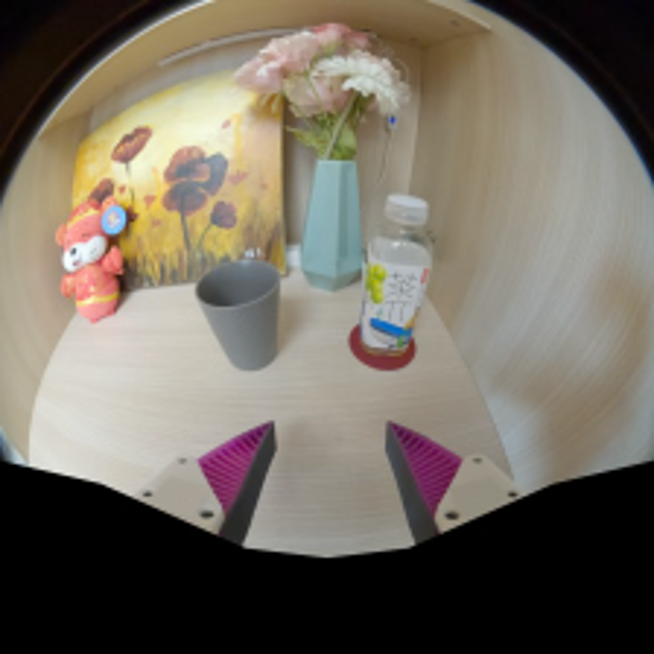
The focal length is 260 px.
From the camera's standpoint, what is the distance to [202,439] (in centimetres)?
21.7

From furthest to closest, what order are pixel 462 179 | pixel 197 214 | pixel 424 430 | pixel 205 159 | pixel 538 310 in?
pixel 197 214 → pixel 205 159 → pixel 462 179 → pixel 424 430 → pixel 538 310

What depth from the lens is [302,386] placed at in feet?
0.902

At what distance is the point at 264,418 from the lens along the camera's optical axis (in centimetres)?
24.3

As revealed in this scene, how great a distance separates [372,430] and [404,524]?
4.08 inches

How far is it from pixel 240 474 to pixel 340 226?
0.309 metres

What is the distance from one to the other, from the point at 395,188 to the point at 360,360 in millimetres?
349

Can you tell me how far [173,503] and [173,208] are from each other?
1.396 feet

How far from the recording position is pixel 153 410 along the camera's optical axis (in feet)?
0.760

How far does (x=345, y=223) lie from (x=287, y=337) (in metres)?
0.171

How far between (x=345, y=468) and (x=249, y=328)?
0.158 meters

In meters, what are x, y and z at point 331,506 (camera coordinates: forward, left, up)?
(0.180, -0.003, -0.156)

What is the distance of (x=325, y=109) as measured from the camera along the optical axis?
0.233m

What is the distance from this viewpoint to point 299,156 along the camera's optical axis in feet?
1.226

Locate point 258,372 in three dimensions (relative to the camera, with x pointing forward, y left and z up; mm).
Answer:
(287, 81, -54)

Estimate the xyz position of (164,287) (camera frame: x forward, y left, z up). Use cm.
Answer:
(40.8, 30.8, 7.3)

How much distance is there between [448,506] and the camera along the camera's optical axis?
0.212 ft

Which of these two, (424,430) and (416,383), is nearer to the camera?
(424,430)

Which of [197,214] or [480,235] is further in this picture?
[197,214]

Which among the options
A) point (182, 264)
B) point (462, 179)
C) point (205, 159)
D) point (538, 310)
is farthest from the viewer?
point (182, 264)

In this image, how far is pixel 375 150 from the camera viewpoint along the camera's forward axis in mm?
383

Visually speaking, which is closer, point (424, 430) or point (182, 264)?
point (424, 430)

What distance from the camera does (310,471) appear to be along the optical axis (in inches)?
8.06
